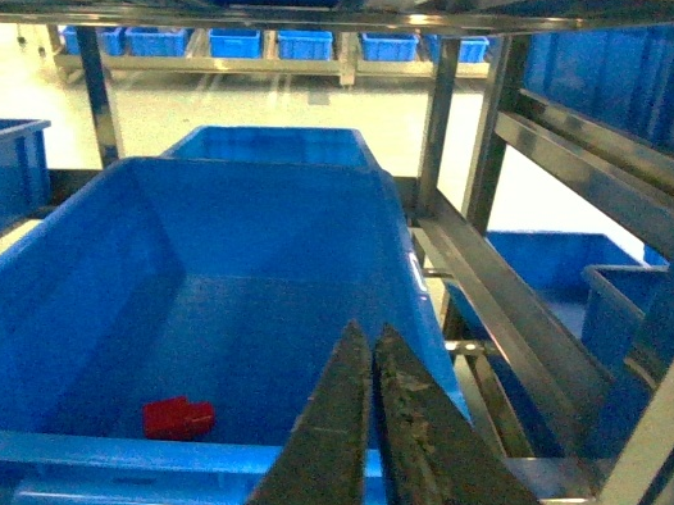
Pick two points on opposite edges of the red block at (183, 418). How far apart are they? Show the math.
Physical span ≈ 6.1 cm
Edge pixels: (142, 418), (214, 418)
Span in pixels = 214 − 142 = 72 px
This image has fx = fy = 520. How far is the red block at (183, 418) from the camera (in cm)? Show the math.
Depth = focal length × physical span / span in pixels = 520 × 6.1 / 72 = 44.1 cm
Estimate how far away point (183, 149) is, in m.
0.870
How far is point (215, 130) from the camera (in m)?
1.013
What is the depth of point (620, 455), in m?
0.388
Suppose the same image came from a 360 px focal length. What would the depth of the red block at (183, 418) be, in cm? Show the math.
Depth = focal length × physical span / span in pixels = 360 × 6.1 / 72 = 30.5 cm
